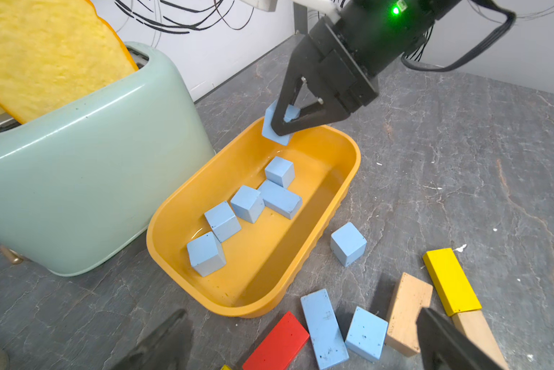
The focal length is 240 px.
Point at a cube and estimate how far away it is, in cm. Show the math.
Pixel: (367, 333)
Edges: (349, 329), (383, 340)
Size in pixels = √((383 - 349)² + (340 - 329)²) = 36 px
Actual size ≈ 3.1 cm
Depth = focal length · actual size / size in pixels = 240 · 3.1 / 36 = 20.7 cm
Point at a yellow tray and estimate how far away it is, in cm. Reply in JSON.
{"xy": [268, 251], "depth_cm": 29.5}
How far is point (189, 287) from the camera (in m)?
0.21
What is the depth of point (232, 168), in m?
0.34
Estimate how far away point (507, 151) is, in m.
0.38
